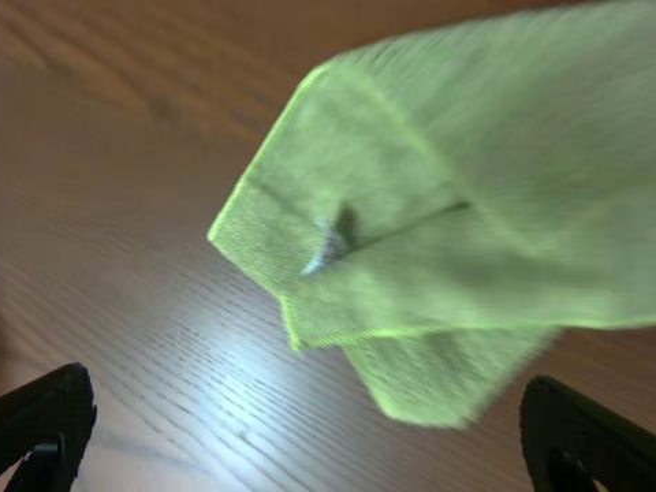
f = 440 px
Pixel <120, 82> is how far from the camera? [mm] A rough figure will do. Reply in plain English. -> Estimated at 266 mm.
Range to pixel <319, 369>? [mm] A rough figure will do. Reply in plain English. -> About 239 mm.
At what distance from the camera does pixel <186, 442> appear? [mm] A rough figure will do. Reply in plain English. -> That's 257 mm.
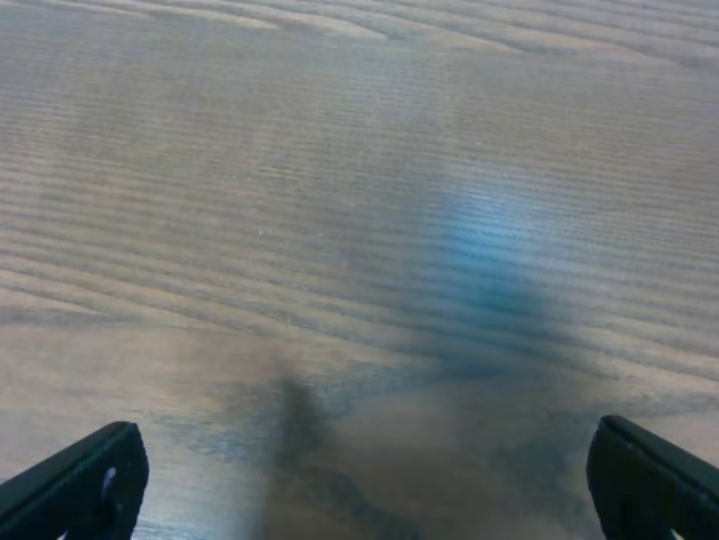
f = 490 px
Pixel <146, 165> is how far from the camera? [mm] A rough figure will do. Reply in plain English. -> Estimated at 228 mm.
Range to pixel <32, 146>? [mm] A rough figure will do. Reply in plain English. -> About 234 mm.
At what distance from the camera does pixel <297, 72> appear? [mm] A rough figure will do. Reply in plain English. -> That's 258 mm.
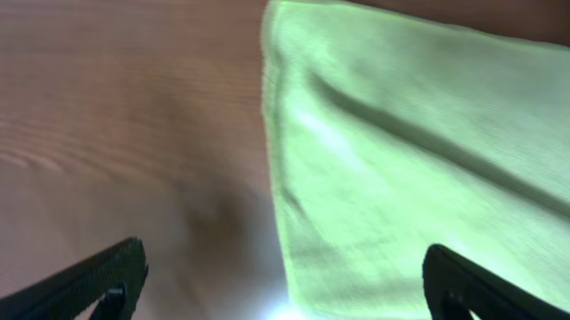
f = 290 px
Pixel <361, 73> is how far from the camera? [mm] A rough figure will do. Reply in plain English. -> Estimated at 252 mm.
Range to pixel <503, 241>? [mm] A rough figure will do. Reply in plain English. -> About 221 mm.
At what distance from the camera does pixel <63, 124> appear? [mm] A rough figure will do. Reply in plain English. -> That's 348 mm.
